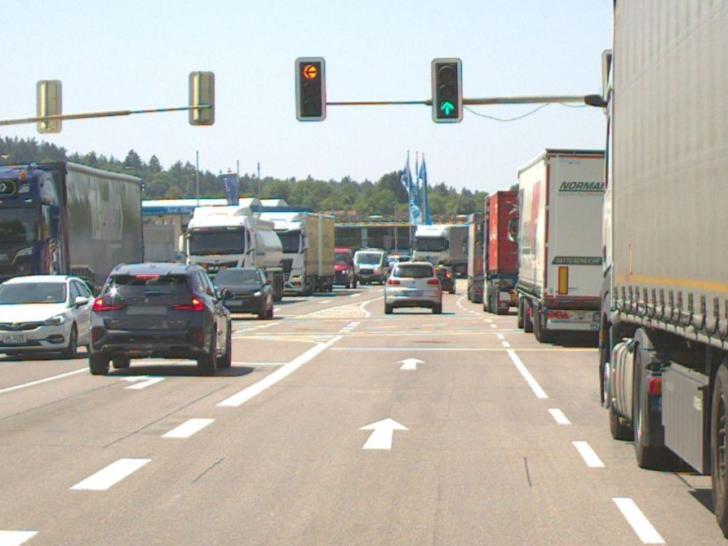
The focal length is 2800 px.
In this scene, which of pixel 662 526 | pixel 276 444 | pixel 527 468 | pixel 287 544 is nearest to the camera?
pixel 287 544

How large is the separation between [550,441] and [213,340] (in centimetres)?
1611

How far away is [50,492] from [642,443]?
7462mm

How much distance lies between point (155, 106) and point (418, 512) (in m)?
53.3

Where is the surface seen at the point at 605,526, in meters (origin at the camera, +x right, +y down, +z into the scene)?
(1.46, 1.52, 16.84)

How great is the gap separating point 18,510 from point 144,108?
176ft

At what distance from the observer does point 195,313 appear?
40334 mm

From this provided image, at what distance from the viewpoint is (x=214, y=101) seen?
231ft

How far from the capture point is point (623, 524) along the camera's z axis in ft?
55.5

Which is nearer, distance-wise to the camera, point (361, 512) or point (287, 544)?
point (287, 544)

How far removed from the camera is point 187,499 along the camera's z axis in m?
18.4

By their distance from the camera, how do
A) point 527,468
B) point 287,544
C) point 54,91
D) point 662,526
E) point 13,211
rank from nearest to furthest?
point 287,544, point 662,526, point 527,468, point 13,211, point 54,91

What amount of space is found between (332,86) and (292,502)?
42.2 metres

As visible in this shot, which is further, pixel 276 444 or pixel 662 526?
pixel 276 444

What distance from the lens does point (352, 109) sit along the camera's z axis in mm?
60105

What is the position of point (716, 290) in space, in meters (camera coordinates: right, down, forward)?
(2.17, 0.11, 17.24)

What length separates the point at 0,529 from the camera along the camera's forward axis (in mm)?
16137

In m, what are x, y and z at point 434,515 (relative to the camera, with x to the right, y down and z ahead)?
(0.44, 1.50, 17.40)

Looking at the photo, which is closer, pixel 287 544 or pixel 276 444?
pixel 287 544

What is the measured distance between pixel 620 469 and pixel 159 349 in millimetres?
19905

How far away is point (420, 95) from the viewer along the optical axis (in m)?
60.0

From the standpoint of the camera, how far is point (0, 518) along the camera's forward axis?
16719 millimetres

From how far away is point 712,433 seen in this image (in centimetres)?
1800
